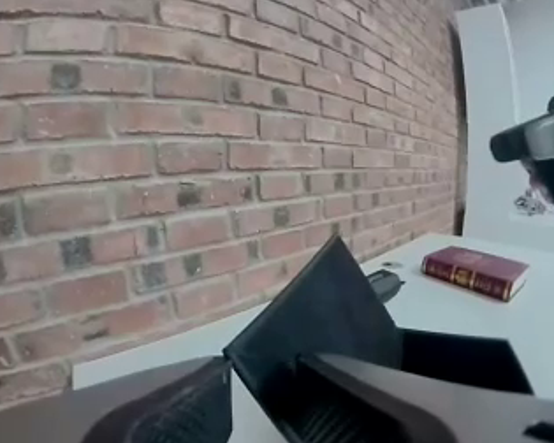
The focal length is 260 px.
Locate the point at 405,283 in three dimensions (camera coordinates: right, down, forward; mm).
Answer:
(296, 143, 571)

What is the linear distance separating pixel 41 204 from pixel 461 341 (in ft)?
1.65

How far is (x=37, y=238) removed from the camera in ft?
0.86

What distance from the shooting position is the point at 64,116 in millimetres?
267

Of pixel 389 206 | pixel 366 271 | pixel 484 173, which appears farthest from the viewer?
pixel 484 173

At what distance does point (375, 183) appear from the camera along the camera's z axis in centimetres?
75.2

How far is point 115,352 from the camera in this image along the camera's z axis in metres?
0.34

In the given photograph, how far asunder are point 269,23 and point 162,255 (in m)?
0.48

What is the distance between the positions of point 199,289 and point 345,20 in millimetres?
738

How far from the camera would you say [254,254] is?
0.50 m

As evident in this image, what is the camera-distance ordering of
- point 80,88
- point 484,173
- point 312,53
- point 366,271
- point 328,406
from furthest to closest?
point 484,173
point 366,271
point 312,53
point 80,88
point 328,406

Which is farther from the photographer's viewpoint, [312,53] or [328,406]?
[312,53]

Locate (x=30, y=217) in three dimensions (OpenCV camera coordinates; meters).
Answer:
(-0.309, -0.006, 0.256)

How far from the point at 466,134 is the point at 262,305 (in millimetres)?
1683

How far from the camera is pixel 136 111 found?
32.7 cm

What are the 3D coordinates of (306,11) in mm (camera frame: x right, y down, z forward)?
(73, -475, 505)

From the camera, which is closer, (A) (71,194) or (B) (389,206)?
(A) (71,194)

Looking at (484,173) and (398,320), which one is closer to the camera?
(398,320)

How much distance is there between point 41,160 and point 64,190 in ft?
0.16

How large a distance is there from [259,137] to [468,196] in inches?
53.69

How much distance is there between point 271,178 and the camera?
1.642ft

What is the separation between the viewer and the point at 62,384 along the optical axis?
0.29 meters

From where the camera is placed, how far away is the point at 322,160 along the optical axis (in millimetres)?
590
